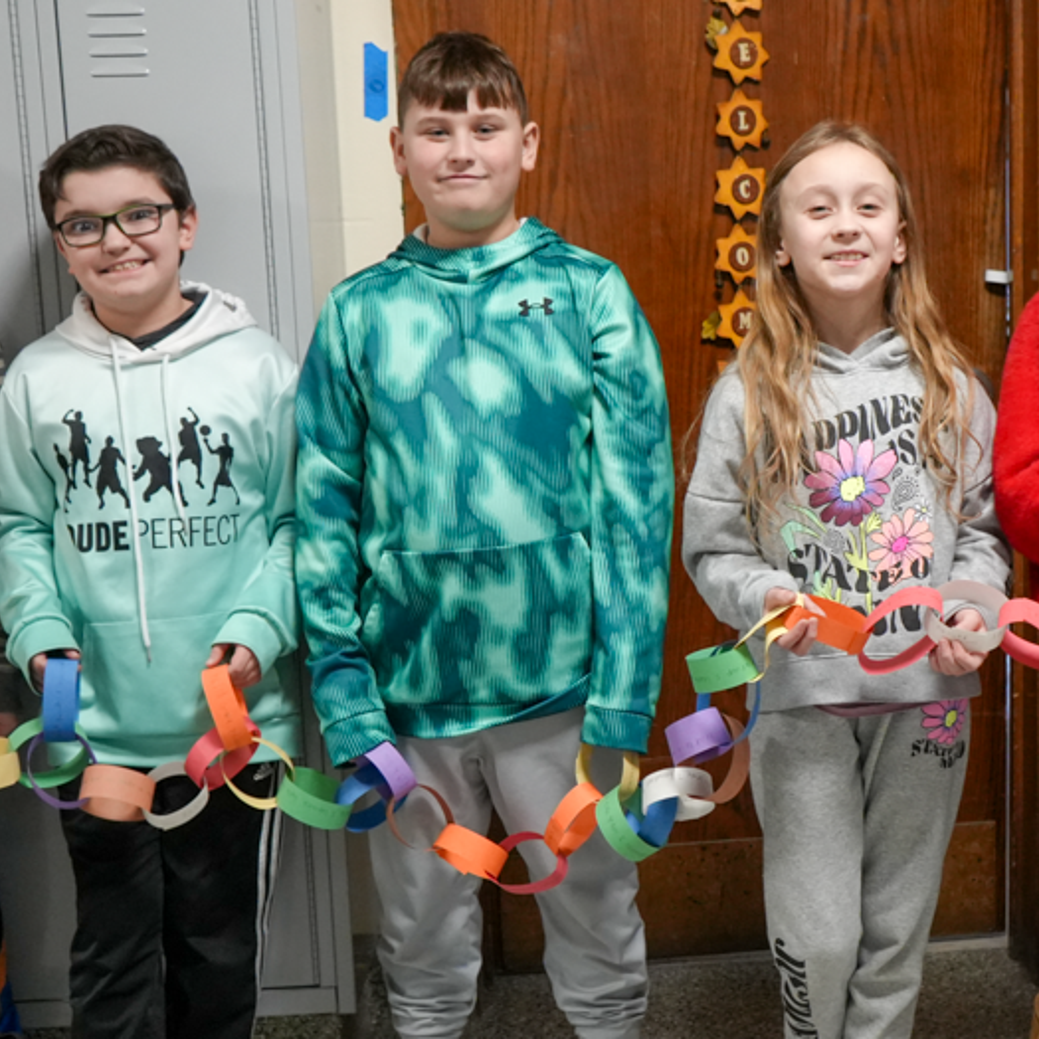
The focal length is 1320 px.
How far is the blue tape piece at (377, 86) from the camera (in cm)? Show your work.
Edges: (375, 43), (375, 121)
True span ≈ 13.8 cm
Span in the image = 121 - 43 = 78 px
Distance = focal length * true span / span in the image = 1320 * 13.8 / 78 = 233.5 cm
